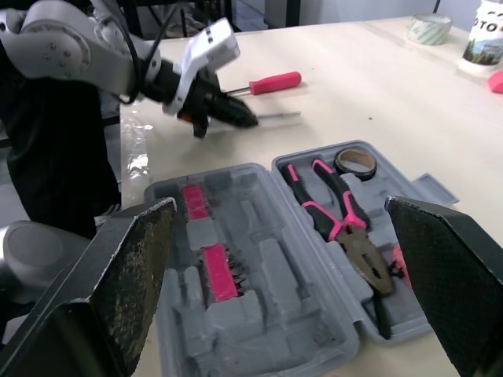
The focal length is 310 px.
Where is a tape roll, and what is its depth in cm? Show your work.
Pixel: (430, 27)
Opposite edges: (411, 24), (448, 33)
Apparent span = sqrt((448 - 411)**2 + (33 - 24)**2) = 38 px
Physical span ~ 7.7 cm
Depth = focal length * physical span / apparent span = 310 * 7.7 / 38 = 62.8 cm
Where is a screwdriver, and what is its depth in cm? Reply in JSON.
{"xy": [288, 80], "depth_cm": 48.3}
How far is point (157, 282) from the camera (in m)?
0.08
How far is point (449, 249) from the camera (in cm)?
7.0
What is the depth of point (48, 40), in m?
0.26
